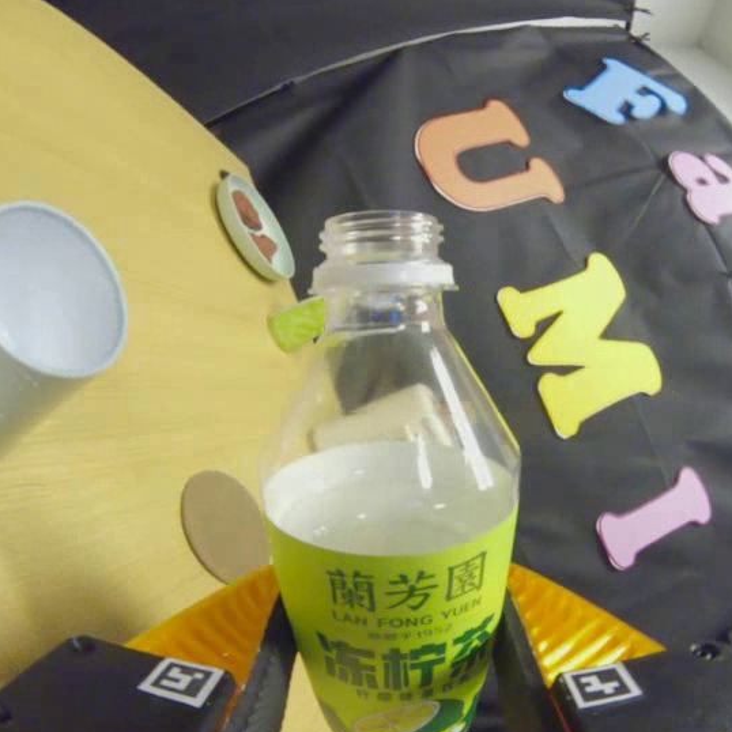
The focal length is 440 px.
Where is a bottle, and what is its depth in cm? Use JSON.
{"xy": [392, 466], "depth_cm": 8.7}
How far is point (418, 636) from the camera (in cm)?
8.6
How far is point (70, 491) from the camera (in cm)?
19.2
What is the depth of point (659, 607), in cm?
76.1
